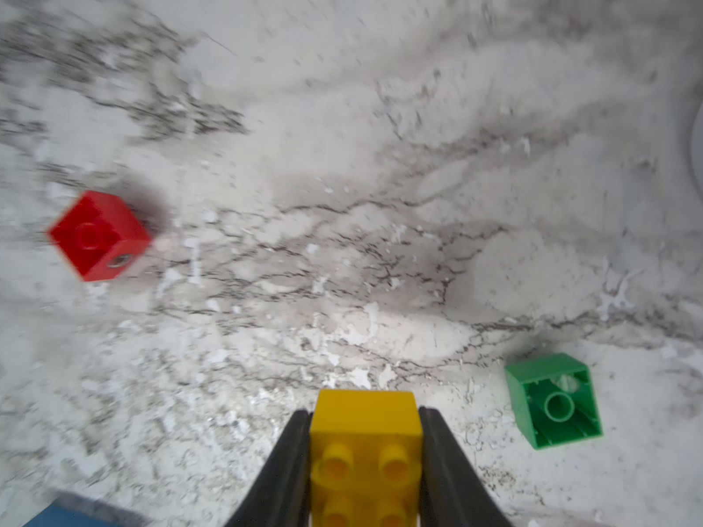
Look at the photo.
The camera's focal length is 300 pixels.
Input: Distance of point <484, 222> relative to the yellow lego brick at pixel <365, 438>? (in meters)
Output: 0.122
Input: I want the depth gap: how far behind the yellow lego brick at pixel <365, 438> is point <438, 382>? (in meters)
Output: 0.085
Input: depth of point <425, 141>
(in meters)
Output: 0.159
Input: From this vantage point, how far off is the small green brick at pixel <552, 401>? (in meters)
Output: 0.143
Input: I want to know how far point <526, 204> is from the small green brick at pixel <552, 401>. (in meters)
Output: 0.093
Input: please estimate depth for point <526, 204>
(in meters)
Output: 0.155
